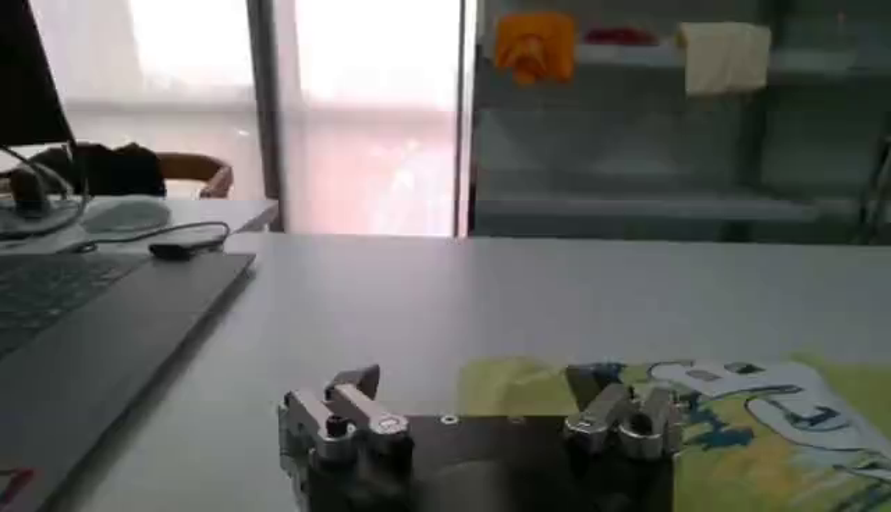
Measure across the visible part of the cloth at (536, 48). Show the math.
True span ~ 17.7 cm
Endpoints: (496, 48), (574, 48)
Apparent span = 574 - 496 = 78 px
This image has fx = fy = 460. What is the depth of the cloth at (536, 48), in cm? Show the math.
Distance from the camera = focal length * true span / apparent span = 460 * 17.7 / 78 = 104.4 cm
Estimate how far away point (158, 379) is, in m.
0.299
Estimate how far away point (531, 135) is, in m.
1.463
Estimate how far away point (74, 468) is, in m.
0.208
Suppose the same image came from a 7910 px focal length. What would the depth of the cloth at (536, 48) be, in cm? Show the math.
Distance from the camera = focal length * true span / apparent span = 7910 * 17.7 / 78 = 1795.0 cm
